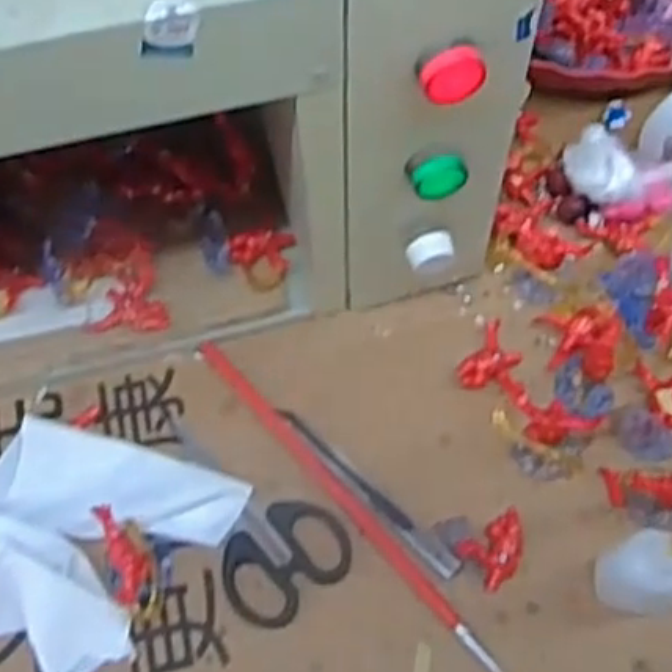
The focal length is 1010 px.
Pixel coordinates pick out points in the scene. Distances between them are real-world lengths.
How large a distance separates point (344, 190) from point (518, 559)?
21.8 cm

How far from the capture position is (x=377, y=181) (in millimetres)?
496

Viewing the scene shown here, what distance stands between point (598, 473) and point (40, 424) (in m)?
0.319

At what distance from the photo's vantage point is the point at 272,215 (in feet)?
1.991

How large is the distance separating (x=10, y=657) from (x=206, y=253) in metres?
0.242

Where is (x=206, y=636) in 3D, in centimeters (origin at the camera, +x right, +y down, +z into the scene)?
(-6.7, 15.6, 54.4)

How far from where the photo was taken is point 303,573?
55.3 centimetres

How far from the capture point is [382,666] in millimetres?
533

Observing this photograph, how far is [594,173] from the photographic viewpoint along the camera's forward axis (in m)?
0.607

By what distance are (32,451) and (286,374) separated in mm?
151

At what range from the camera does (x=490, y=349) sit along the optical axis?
602 mm

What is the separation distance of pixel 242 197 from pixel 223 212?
0.59 inches

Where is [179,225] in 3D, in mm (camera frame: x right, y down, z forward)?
(-94, -67, 606)

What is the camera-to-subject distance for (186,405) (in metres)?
0.598

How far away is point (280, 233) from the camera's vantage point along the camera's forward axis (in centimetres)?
60.7

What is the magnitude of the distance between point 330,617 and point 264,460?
3.67 inches

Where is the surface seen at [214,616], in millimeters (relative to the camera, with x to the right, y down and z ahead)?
(-64, 147, 548)

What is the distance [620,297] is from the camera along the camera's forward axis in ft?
1.949
